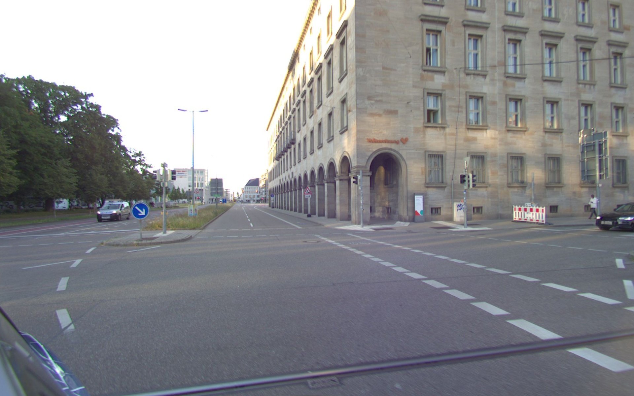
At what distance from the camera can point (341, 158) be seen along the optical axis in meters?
24.7

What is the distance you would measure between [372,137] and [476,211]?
9455 mm

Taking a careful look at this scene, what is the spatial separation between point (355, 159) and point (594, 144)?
1697cm

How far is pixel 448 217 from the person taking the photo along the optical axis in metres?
23.0

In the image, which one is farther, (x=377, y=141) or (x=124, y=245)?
(x=377, y=141)

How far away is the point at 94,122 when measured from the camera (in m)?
50.4

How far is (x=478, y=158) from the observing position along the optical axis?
77.8ft

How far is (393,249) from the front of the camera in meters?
10.9

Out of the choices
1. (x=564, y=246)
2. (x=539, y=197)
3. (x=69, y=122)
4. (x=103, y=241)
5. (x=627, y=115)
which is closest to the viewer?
(x=564, y=246)

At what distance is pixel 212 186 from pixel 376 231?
4077cm

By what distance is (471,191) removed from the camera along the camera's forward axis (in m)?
23.3

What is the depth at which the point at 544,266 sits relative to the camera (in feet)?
24.4

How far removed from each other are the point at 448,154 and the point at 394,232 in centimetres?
815

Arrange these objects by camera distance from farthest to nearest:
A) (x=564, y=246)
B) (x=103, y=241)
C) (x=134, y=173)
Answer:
(x=134, y=173), (x=103, y=241), (x=564, y=246)

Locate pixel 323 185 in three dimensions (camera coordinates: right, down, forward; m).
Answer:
(1.13, -1.06, 32.39)

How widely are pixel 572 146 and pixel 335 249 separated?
2463cm

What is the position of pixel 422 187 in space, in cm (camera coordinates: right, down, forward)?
(758, -61, 2257)

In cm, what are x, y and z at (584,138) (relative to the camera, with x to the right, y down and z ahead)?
(1963, -411, 2377)

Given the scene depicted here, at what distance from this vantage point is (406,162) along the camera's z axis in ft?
73.3

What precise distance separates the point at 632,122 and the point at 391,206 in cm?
2126

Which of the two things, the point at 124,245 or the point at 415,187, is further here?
the point at 415,187

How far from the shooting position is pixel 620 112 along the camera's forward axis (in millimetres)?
27102

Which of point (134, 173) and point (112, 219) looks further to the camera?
point (134, 173)
